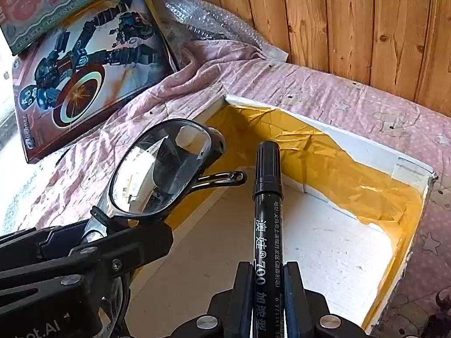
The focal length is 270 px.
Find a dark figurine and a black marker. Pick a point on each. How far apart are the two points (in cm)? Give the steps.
Dark figurine: pixel (443, 324), depth: about 20.5 cm
Black marker: pixel (266, 227), depth: about 12.5 cm
Offset in the image plane: about 20.5 cm
Depth offset = 20.5 - 12.5 = 8.0 cm
Straight-line distance = sqrt(offset in the image plane^2 + depth offset^2) = sqrt(20.5^2 + 8.0^2) = 22.0 cm
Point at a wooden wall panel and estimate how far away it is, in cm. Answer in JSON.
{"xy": [399, 33], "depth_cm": 34.0}
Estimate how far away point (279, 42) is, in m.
0.51
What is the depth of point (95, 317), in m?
0.07
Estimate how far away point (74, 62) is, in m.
0.45
